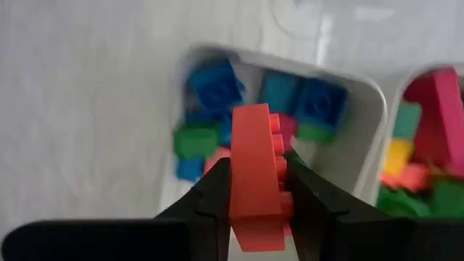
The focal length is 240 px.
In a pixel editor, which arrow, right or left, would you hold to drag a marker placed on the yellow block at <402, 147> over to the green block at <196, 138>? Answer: left
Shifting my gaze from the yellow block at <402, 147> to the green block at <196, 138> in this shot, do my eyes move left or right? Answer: left
